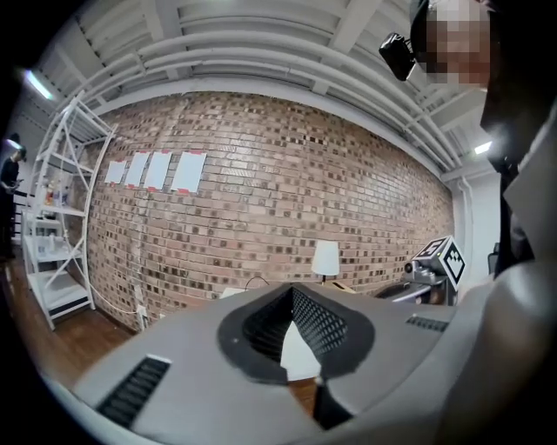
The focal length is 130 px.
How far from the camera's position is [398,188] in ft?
3.764

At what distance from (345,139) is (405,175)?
89.7 cm

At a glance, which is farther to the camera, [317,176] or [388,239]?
[388,239]

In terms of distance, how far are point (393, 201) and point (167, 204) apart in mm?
1937

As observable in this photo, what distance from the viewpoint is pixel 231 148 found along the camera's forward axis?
0.842 meters

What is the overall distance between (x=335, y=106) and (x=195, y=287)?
200.7cm

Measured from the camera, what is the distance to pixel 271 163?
35.10 inches

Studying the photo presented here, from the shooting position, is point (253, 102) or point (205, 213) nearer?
point (205, 213)

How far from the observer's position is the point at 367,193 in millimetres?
1040

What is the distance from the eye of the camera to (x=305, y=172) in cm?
93.6

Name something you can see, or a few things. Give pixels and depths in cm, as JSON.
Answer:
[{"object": "brick wall", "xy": [262, 209], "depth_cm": 84.7}]

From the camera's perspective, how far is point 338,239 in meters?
0.938

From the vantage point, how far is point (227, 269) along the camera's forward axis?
0.761 meters

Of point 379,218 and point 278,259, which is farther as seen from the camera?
point 379,218

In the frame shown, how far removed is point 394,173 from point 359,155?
1.684ft

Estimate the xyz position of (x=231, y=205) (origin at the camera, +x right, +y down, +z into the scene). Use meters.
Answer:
(-0.366, -0.077, 0.808)

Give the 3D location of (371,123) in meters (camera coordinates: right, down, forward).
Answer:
(0.962, -1.082, 1.166)

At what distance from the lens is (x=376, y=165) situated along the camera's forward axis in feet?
3.627
